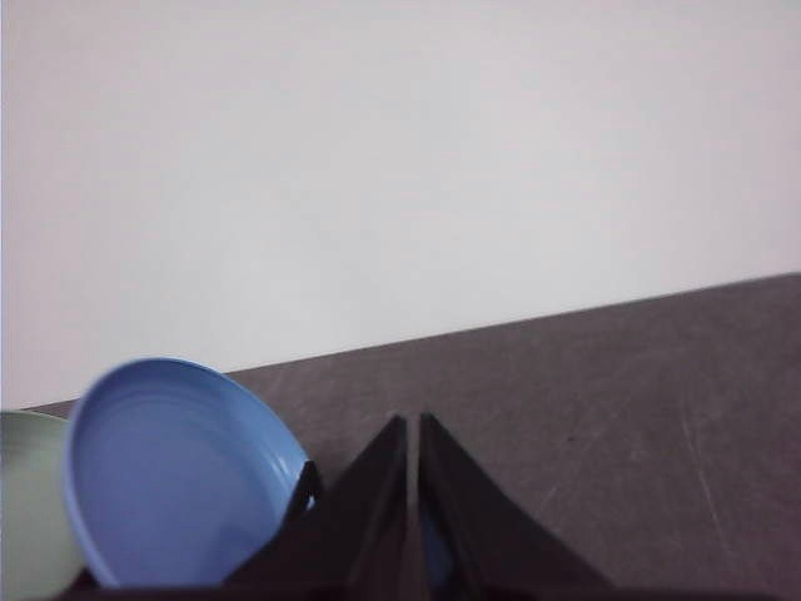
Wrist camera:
The vertical component of the blue plate at column 182, row 476's offset from the gripper axis, in the wrist image, is 15.5 centimetres down.
Taken left-right from the claw, the green plate at column 25, row 502 is located 27.5 centimetres to the left.
The gripper's remaining advance to be level with the green plate at column 25, row 502 is 22.0 centimetres.
From the hand camera's perspective, the green plate at column 25, row 502 is offset from the gripper centerline by 21.0 centimetres down.
